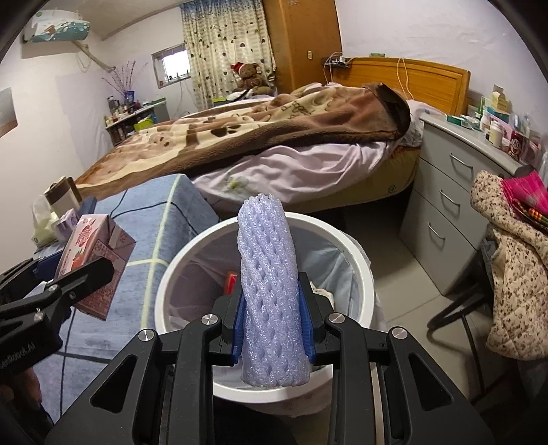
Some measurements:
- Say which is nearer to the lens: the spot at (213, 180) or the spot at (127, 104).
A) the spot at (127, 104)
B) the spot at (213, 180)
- B) the spot at (213, 180)
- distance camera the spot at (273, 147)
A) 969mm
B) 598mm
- B) 598mm
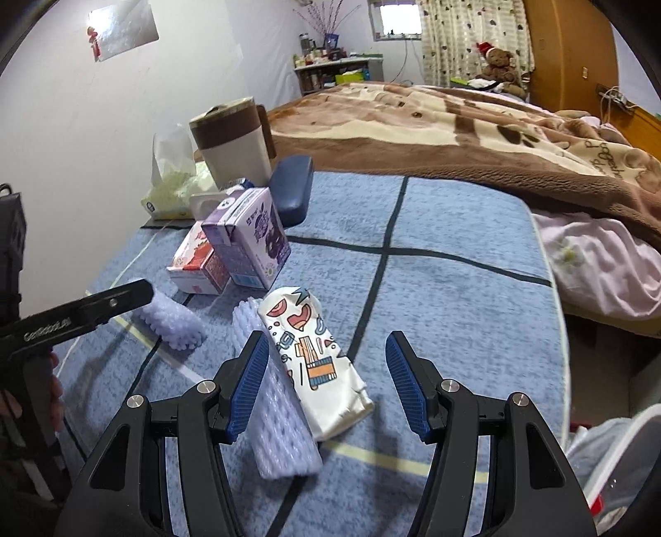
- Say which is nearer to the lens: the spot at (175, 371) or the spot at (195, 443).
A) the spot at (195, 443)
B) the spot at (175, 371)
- A) the spot at (195, 443)
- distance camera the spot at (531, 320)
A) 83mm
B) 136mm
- B) 136mm
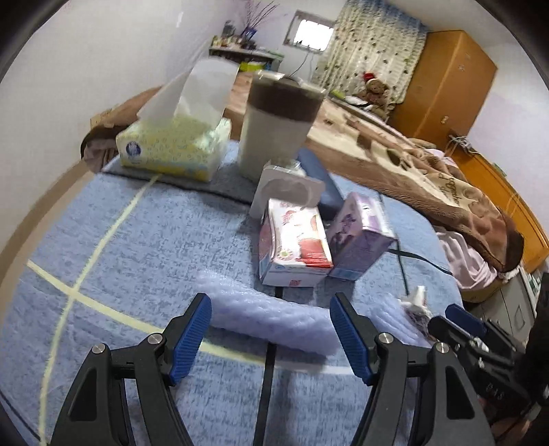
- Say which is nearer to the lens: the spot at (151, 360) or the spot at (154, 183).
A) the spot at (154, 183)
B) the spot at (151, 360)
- B) the spot at (151, 360)
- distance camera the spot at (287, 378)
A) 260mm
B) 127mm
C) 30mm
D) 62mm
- B) 127mm
